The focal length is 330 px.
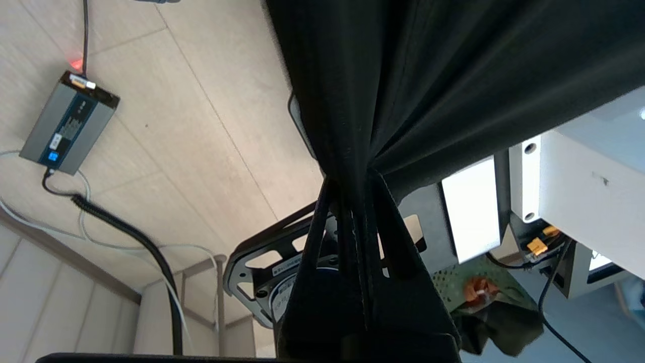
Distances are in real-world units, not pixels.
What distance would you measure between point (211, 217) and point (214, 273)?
0.241 m

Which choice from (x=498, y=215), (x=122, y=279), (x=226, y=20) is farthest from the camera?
(x=122, y=279)

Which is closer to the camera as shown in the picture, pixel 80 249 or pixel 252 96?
pixel 252 96

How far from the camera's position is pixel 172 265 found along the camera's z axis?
109.3cm

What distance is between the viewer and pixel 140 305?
1087 mm

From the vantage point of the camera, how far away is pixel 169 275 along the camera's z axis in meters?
1.007

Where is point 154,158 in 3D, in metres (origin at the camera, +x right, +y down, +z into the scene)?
(-0.416, -0.068, 0.814)

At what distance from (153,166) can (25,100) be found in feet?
0.892

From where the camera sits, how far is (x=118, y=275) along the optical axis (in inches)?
41.11

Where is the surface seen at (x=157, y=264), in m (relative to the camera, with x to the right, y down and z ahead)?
(-0.533, 0.257, 1.061)

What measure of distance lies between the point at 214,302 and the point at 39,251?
22.43 inches

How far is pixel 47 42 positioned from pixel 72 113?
12.8 cm

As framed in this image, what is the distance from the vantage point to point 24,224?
2.708ft

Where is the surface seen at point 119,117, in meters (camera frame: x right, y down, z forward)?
(-0.449, -0.151, 0.723)

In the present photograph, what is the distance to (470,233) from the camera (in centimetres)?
34.7

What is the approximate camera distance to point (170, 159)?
82.8 centimetres

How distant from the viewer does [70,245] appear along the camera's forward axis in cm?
90.3

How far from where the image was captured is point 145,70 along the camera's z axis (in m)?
0.670

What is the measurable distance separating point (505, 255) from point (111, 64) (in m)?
0.761

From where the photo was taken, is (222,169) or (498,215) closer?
(498,215)

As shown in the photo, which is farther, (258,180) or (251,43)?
(258,180)

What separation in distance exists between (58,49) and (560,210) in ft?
2.703

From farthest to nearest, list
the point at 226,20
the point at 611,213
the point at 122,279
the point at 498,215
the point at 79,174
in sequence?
the point at 122,279
the point at 79,174
the point at 226,20
the point at 498,215
the point at 611,213
